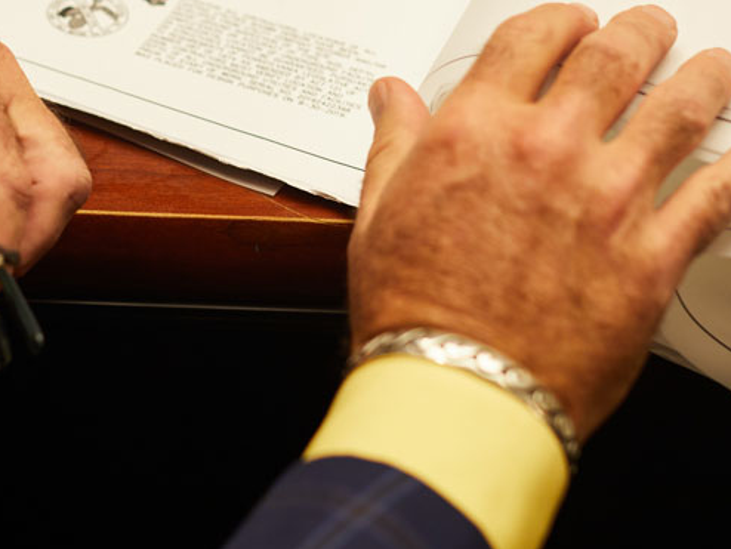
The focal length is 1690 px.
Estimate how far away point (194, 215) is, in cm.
62.0
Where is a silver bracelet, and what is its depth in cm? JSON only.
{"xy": [480, 367], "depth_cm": 52.2}
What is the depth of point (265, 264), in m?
0.634
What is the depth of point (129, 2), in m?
0.676
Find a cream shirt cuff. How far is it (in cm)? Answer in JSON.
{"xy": [456, 450], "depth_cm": 51.2}
